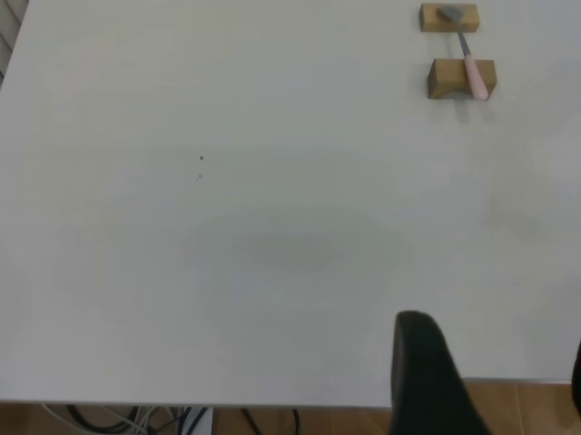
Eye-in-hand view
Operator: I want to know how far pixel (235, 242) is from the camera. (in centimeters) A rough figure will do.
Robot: 50 centimeters
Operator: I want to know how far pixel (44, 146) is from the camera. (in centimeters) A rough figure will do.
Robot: 54 centimeters
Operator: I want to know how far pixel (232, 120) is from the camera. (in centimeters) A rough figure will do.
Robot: 56 centimeters
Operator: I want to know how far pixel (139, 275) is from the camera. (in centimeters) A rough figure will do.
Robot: 49 centimeters
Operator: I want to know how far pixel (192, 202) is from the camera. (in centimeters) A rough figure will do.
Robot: 52 centimeters
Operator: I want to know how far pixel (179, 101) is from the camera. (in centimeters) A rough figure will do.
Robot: 57 centimeters
